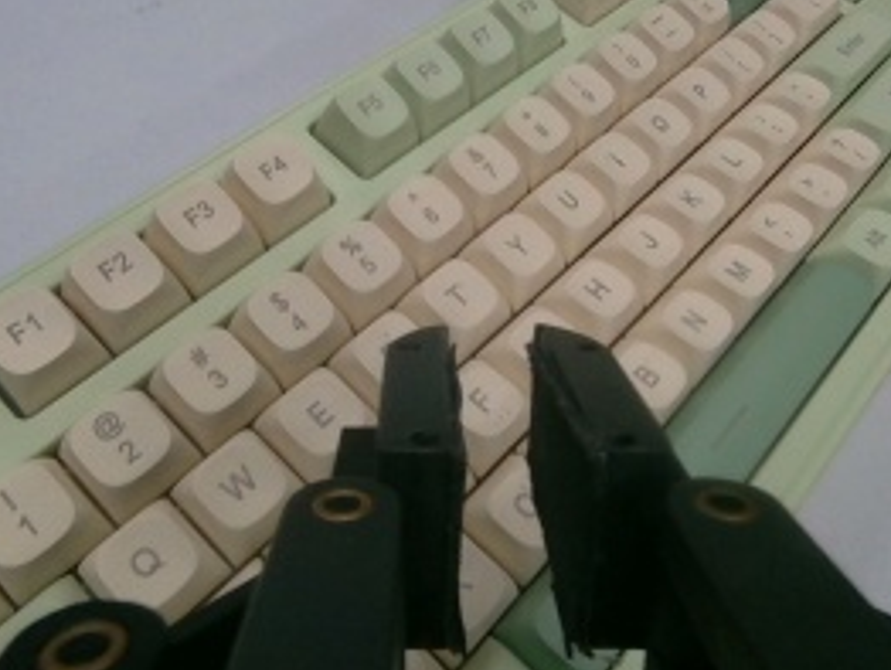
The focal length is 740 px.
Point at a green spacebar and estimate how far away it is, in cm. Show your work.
Location: (729, 423)
Edges: (737, 341), (808, 393)
Span in the image = sqrt((808 - 737)**2 + (393 - 341)**2) = 88 px
Real span ~ 1.8 cm
Distance = focal length * real span / span in the image = 740 * 1.8 / 88 = 15.1 cm
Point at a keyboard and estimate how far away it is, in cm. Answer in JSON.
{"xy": [681, 154], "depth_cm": 18.5}
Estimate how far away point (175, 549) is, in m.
0.12
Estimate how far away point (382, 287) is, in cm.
14.8
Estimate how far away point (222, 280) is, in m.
0.15
